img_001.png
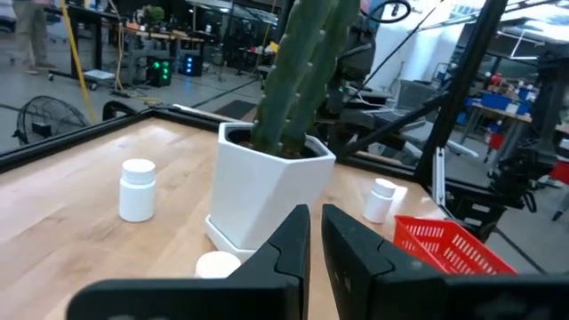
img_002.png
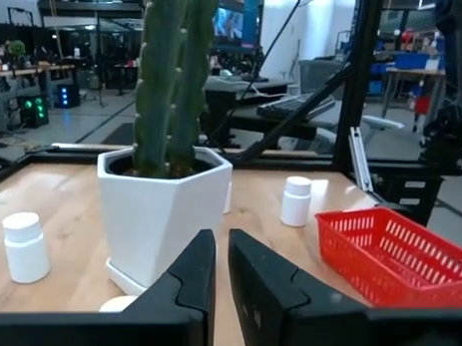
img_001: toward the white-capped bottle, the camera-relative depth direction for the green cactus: farther
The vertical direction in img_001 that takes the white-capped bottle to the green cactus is up.
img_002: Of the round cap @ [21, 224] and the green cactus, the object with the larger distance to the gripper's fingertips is the round cap.
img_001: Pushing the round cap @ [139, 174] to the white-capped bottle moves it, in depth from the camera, farther
